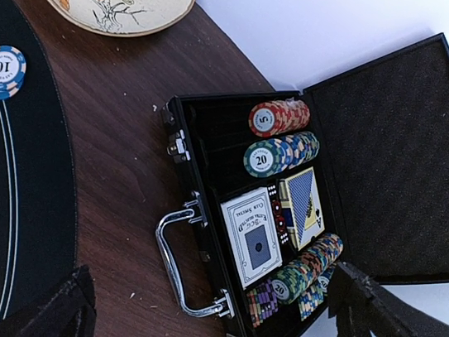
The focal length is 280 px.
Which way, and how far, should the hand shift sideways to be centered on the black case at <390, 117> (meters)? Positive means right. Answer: 0.216
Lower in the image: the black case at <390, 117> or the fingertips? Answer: the fingertips
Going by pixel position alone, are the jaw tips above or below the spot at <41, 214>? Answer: below
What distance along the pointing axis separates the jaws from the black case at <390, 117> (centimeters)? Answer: 21.4
